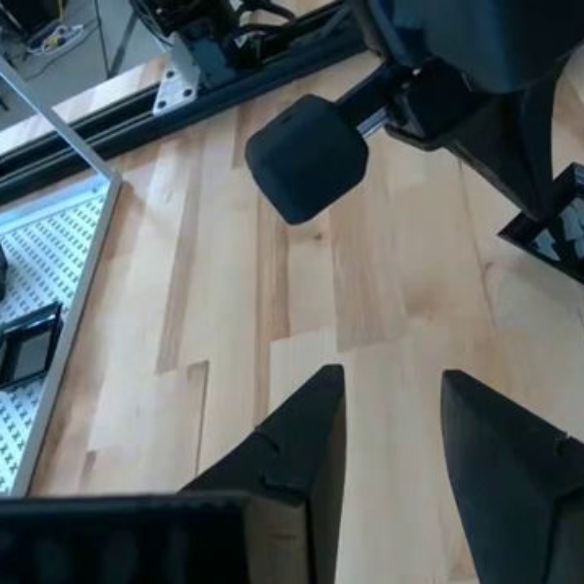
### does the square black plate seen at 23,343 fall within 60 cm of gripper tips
Yes

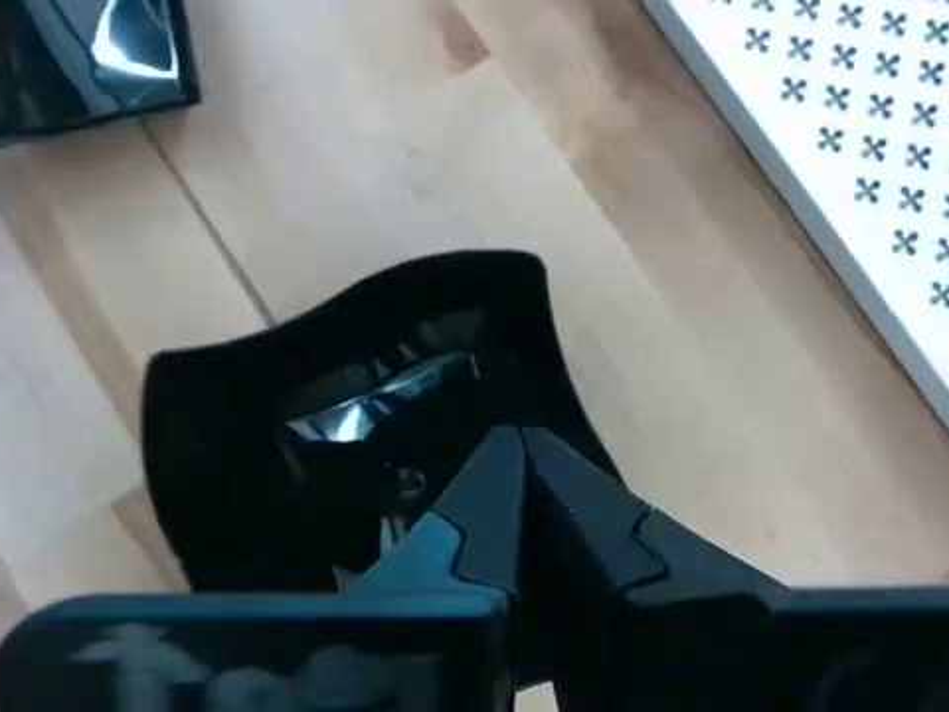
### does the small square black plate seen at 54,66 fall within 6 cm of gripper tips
No

